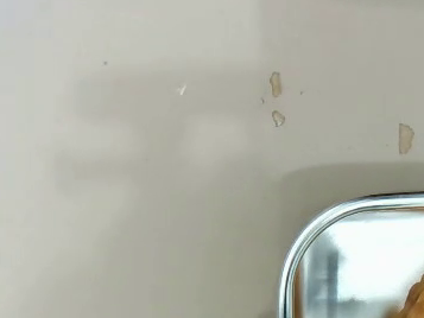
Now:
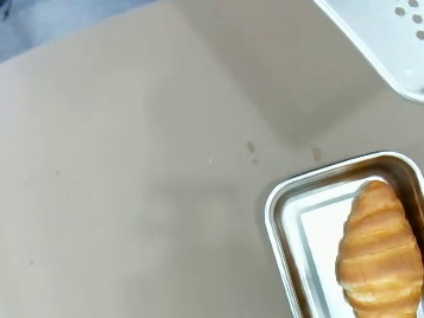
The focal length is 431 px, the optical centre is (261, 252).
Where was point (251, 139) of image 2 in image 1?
[284, 68]
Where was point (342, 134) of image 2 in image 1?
out of view
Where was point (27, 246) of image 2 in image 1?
out of view
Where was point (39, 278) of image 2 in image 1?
out of view
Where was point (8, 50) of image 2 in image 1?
out of view
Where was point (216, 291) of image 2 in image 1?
out of view
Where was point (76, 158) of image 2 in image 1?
out of view
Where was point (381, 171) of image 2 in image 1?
out of view
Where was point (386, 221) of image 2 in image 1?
out of view
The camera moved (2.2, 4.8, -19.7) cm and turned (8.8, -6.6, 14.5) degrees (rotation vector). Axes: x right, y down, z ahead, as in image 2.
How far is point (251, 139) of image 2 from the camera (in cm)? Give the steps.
Match in image 1: (284, 68)
Lens distortion: too large to triangulate
Depth by eye ≈ 37.0 cm
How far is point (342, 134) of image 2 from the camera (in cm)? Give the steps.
Match in image 1: out of view, so can't triangulate
Depth by eye ≈ 36.5 cm
